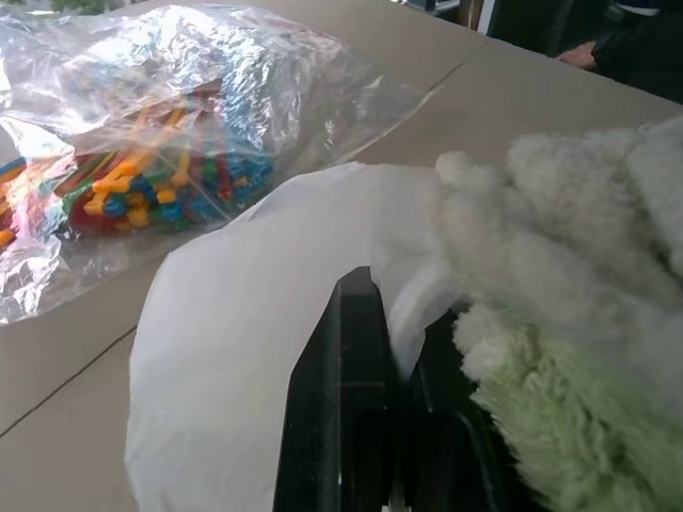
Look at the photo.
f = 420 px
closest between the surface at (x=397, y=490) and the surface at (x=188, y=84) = surface at (x=397, y=490)
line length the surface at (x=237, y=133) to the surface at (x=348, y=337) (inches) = 10.5
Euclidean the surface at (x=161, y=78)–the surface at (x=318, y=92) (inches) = 4.9
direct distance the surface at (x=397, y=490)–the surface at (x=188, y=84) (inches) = 13.0
